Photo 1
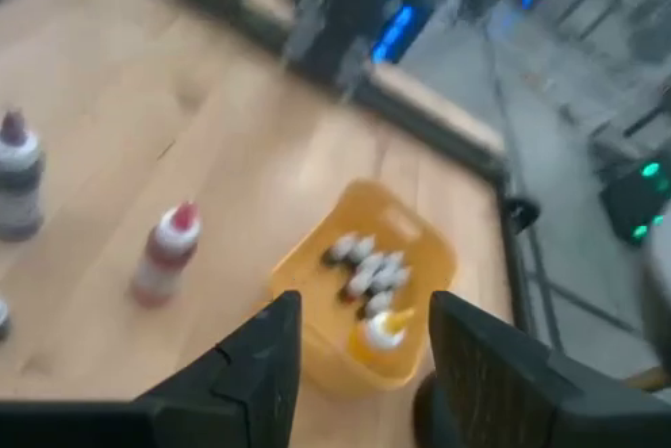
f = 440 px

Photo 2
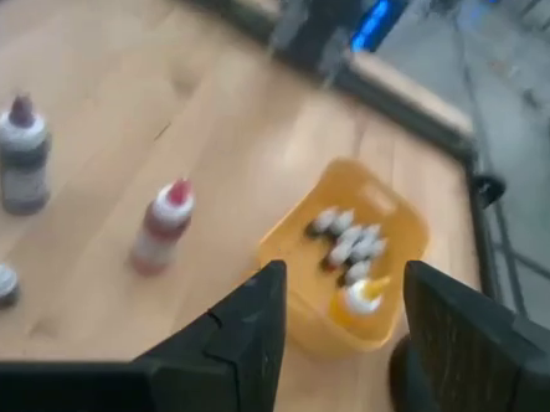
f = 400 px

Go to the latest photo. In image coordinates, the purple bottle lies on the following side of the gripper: left.
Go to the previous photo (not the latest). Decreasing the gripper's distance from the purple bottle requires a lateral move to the left.
